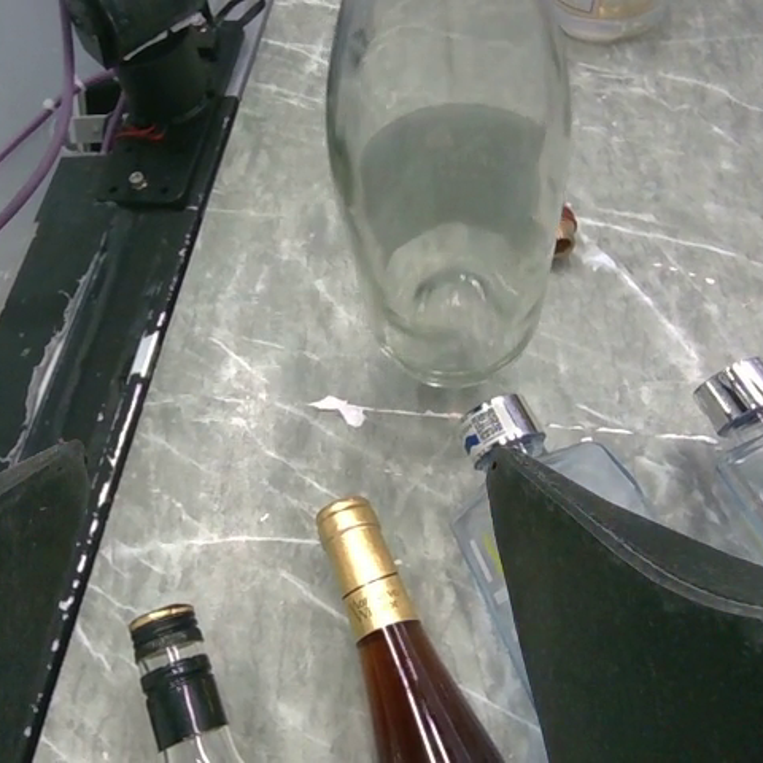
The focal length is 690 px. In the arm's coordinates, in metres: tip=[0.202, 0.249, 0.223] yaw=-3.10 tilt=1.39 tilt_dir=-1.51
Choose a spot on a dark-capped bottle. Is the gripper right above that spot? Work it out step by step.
Dark-capped bottle: pixel (186, 716)
Going straight down, the gripper lands at: (358, 615)
Error right in the image ≈ -0.066 m
Error up in the image ≈ -0.039 m
Image right, in the arm's axes = (cos(yaw), sin(yaw)) = (cos(-3.10), sin(-3.10)) = (-0.999, -0.042)
Image up, in the arm's axes = (-sin(yaw), cos(yaw)) = (0.042, -0.999)
Move = error right × image right + error up × image up = -0.066 × (-0.999, -0.042) + (-0.039) × (0.042, -0.999) = (0.064, 0.042) m
New position = tip + move = (0.202, 0.249) + (0.064, 0.042) = (0.266, 0.291) m
Distance to move = √(0.064² + 0.042²) = 0.077 m
Lined up (within 0.02 m)? 0.077 ≥ 0.02, so no
